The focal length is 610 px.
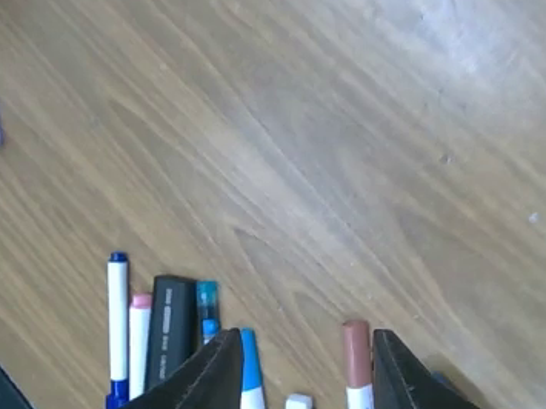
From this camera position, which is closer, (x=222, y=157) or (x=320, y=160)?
(x=320, y=160)

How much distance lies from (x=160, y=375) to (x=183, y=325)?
31 millimetres

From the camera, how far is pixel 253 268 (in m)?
0.309

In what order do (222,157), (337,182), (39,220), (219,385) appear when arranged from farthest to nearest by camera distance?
(39,220)
(222,157)
(337,182)
(219,385)

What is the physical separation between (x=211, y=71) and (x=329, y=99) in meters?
0.065

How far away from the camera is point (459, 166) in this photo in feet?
0.865

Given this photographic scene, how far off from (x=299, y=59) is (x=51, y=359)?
9.10 inches

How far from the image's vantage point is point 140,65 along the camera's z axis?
330 millimetres

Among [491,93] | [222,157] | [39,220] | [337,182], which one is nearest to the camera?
[491,93]

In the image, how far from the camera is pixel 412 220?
0.273 meters

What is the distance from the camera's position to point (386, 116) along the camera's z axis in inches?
10.88

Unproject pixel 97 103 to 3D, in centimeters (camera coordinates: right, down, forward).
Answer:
(-9.4, -5.4, 34.3)

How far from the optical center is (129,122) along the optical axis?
1.100ft

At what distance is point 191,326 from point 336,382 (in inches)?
3.21

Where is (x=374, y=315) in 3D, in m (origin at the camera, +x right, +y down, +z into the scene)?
(0.049, 0.053, 0.283)

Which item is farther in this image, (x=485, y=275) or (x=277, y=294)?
(x=277, y=294)

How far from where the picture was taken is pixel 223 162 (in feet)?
1.026

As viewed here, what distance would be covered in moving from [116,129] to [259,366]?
0.487 feet

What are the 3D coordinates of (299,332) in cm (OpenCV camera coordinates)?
(1.3, 6.5, 30.0)

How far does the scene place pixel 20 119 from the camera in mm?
367

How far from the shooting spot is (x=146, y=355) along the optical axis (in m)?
0.327

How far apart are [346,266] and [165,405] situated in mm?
199

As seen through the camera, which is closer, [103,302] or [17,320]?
[103,302]
